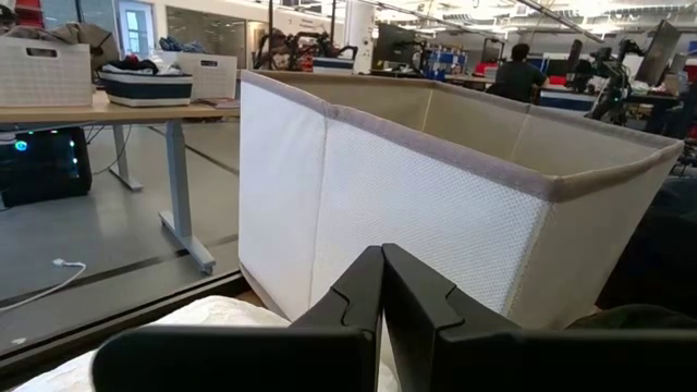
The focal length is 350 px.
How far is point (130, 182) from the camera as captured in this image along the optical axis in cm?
280.9

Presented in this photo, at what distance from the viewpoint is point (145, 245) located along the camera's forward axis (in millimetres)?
1996

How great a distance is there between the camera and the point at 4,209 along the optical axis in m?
2.264

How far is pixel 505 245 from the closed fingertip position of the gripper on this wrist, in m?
0.077

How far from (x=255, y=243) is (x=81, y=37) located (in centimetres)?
150.2

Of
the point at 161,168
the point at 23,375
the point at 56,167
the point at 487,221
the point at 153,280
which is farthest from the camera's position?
the point at 161,168

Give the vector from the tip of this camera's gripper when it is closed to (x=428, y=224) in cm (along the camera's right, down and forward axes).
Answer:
(3.1, -0.6, 7.6)

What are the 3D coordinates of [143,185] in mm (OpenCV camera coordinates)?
(-1680, -111, 2834)

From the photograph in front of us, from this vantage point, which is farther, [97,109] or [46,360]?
[97,109]

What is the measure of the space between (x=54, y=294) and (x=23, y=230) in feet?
2.733

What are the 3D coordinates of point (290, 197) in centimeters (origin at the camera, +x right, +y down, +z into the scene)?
(-4.8, -0.1, 28.3)

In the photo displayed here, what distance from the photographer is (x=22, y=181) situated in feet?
7.781

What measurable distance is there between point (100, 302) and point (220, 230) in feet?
2.573

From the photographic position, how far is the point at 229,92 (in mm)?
1738

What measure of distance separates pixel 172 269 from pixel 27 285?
0.598 m

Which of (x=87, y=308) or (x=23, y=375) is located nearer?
(x=23, y=375)

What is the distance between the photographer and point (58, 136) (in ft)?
8.284

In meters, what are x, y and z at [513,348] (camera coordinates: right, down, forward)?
(0.018, 0.016, 0.038)

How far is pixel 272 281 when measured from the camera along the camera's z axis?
336 mm

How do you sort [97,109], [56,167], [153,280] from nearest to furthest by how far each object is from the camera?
1. [97,109]
2. [153,280]
3. [56,167]

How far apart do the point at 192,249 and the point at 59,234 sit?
0.859m

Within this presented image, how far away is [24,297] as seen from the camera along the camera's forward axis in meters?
1.519

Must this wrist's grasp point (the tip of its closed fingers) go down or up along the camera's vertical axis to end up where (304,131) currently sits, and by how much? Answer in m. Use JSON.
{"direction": "up", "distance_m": 0.068}

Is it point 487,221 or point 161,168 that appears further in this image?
point 161,168

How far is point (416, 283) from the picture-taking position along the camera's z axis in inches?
3.04

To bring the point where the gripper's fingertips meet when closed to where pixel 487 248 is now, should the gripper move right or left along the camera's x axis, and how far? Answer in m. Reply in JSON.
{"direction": "right", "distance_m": 0.053}

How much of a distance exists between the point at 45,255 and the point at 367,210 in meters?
2.305
